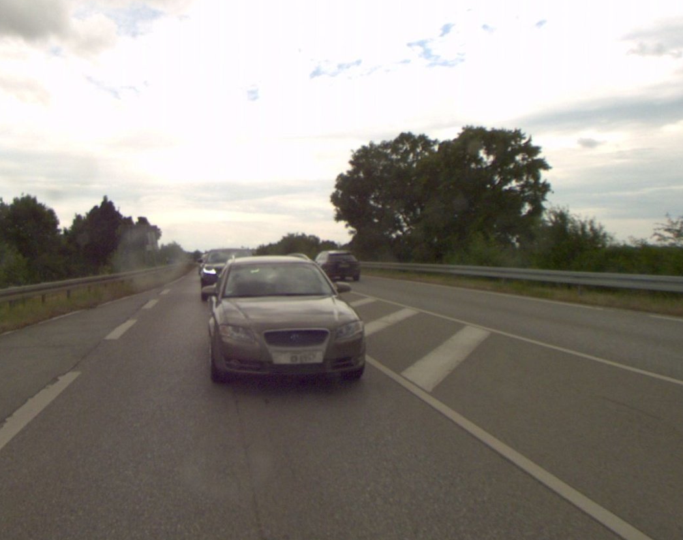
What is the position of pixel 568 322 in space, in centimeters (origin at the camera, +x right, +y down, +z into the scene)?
(425, 104, 1317)

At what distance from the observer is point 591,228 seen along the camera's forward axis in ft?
70.2

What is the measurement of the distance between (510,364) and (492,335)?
2.68 metres

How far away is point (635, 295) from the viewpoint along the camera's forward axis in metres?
18.3

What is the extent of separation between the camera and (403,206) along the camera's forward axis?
4119 centimetres

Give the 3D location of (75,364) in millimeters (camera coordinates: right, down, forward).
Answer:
(-4023, 1433, 8309)

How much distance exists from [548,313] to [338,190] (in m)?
33.1

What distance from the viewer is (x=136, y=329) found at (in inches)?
476

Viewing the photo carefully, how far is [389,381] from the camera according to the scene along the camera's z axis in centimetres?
766

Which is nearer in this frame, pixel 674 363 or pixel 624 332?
pixel 674 363

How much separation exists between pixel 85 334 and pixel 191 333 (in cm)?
219

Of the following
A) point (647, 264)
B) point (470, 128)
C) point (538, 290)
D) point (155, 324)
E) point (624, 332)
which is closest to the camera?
point (624, 332)

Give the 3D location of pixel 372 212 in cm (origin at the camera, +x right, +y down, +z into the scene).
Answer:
(163, -420, 4465)

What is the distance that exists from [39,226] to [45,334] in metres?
49.1

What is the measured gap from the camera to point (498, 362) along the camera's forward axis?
29.5 ft

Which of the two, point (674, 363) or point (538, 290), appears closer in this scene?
point (674, 363)

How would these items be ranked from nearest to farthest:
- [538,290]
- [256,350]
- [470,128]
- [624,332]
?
[256,350], [624,332], [538,290], [470,128]

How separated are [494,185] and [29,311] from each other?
3032cm

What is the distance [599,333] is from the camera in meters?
11.8

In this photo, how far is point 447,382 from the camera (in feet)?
25.2

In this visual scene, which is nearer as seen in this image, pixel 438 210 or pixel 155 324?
pixel 155 324

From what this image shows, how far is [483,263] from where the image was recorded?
27.4 meters

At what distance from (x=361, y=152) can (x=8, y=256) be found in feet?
85.0
